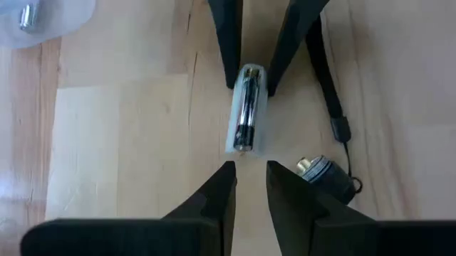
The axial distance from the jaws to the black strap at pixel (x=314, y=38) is 66 millimetres.
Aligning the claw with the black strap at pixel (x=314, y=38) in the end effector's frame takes 45 millimetres to the right and 61 millimetres up.
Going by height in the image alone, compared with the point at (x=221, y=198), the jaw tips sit higher.
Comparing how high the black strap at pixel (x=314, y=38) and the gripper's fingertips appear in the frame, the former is higher.
